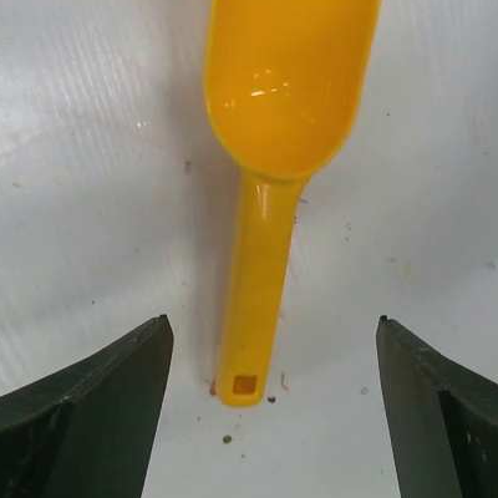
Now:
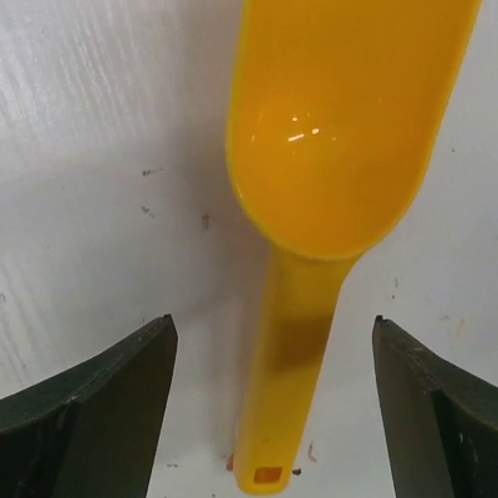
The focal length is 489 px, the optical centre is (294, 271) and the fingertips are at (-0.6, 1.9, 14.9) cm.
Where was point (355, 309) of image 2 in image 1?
[315, 248]
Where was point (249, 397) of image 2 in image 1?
[227, 312]
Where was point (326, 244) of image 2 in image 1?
[284, 166]
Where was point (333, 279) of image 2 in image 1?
[290, 194]
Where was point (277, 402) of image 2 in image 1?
[250, 310]
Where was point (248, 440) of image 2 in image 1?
[227, 349]
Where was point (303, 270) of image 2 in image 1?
[266, 188]
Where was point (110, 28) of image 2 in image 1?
[111, 7]
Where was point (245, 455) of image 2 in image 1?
[225, 363]
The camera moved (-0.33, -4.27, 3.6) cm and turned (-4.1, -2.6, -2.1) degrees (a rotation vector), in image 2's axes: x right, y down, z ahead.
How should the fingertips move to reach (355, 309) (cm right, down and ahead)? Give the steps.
Match in image 1: (315, 248)
Lens distortion: small
With the camera's turn undone = (315, 248) rotated by (4.1, 2.6, 2.1) degrees = (339, 214)
Parallax in y = 214 - 309 = -95 px
Pixels from centre = 214 - 271 = -57 px
Depth = (focal length * move down - pixels from centre * move ahead) / parallax = (489 * (-4.27) - (-57) * 3.6) / (-95) = (-2088.03 - (-205.2)) / (-95) = -1882.83 / (-95) = 19.8 cm
Right of the camera = (x - centre x) * depth / focal length = (355 - 294) * 19.8 / 489 = 2.5 cm
Down from the camera = (y - centre y) * depth / focal length = (309 - 271) * 19.8 / 489 = 1.5 cm
Offset = (right, down, depth) - fingertips = (2.5, 1.5, 19.8) - (-0.6, 1.9, 14.9) = (3.1, -0.4, 4.9) cm
If I closed now, would that point be between the fingertips? no
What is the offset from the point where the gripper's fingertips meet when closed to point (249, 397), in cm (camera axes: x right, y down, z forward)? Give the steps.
Match in image 1: (227, 312)
Lens distortion: small
With the camera's turn undone = (227, 312) rotated by (4.1, 2.6, 2.1) degrees = (249, 275)
Parallax in y = 275 - 397 = -122 px
Pixels from centre = 275 - 271 = 4 px
Depth = (focal length * move down - pixels from centre * move ahead) / parallax = (489 * (-4.27) - 4 * 3.6) / (-122) = (-2088.03 - 14.4) / (-122) = -2102.43 / (-122) = 17.2 cm
Right of the camera = (x - centre x) * depth / focal length = (249 - 294) * 17.2 / 489 = -1.6 cm
Down from the camera = (y - centre y) * depth / focal length = (397 - 271) * 17.2 / 489 = 4.4 cm
Offset = (right, down, depth) - fingertips = (-1.6, 4.4, 17.2) - (-0.6, 1.9, 14.9) = (-1.0, 2.5, 2.3) cm
If I closed now, would that point be between the fingertips? no
